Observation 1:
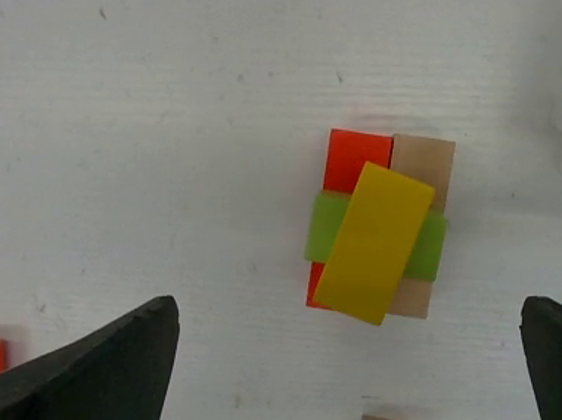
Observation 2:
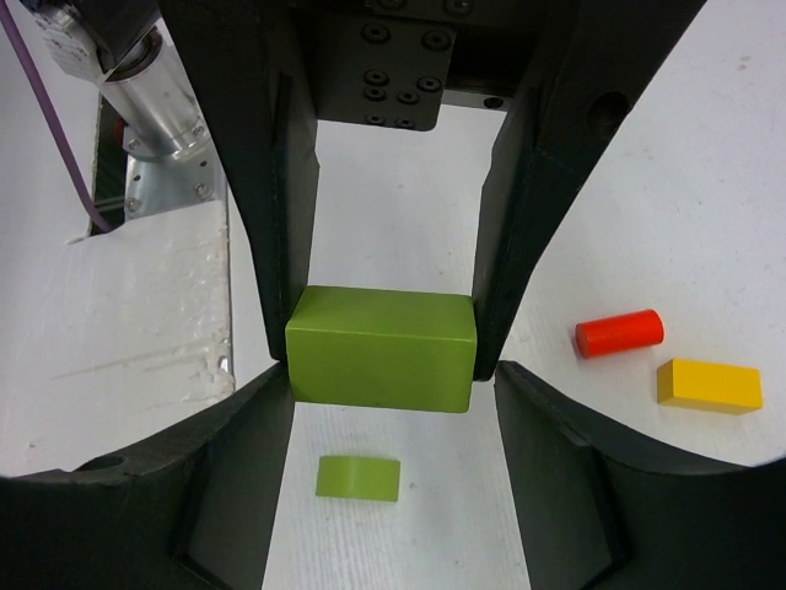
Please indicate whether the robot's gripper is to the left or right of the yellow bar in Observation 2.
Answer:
Left.
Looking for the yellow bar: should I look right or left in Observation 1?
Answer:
Right.
